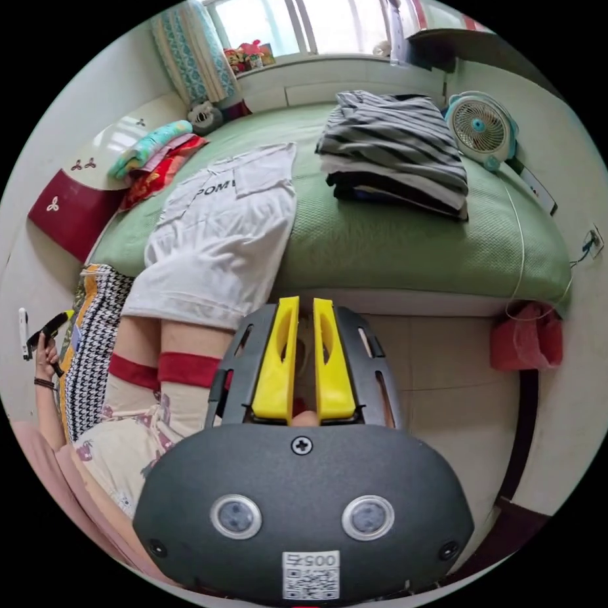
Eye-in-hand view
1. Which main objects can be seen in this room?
Bed, folded clothes, white shirt, fan, curtain, gripper, red bin or bag
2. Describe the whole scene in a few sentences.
A gripper with yellow fingers is held in front of a bed in a bedroom. A white shirt is laid out flat on the bed's edge, near a stack of folded clothes and a small fan. A person is partly visible at the left, and a window with a patterned curtain is at the back.
3. What's the spatial distance between the green bed located at (385, 244) and the spot at pixel (198, 166), in mm?
I get 934 millimeters.
4. So how far away from us is the spot at pixel (295, 263) in this picture, in mm?
Somewhere near 364 millimeters.
5. If I'm looking through this camera, how far away is the green bed located at (385, 244), in mm?
Looks like 305 millimeters.
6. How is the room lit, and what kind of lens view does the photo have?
Daylight comes in through the window, and the view is a circular fisheye image.
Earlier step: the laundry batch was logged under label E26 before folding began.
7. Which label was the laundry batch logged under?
Label E26
